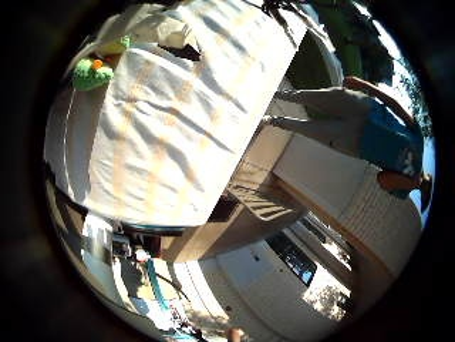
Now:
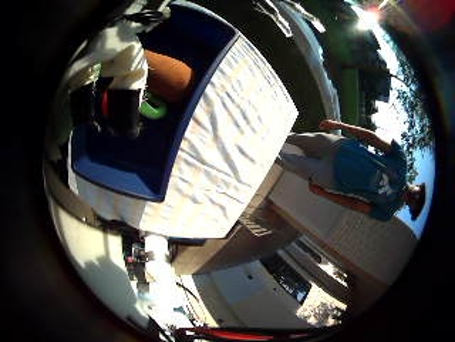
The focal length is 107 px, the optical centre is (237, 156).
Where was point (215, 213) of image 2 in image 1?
[163, 168]
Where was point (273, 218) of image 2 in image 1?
[279, 195]
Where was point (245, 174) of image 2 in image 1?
[226, 71]
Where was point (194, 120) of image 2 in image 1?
out of view
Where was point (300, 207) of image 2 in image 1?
[311, 181]
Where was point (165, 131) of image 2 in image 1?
out of view
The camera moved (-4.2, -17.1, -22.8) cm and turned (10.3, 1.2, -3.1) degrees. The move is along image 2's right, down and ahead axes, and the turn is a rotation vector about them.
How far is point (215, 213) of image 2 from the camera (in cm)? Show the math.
Match in image 1: (163, 168)
Lens distortion: too large to triangulate
Estimated depth ≈ 37.2 cm
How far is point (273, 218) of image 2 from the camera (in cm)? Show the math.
Match in image 1: (279, 195)
Lens distortion: too large to triangulate
Estimated depth ≈ 227.9 cm
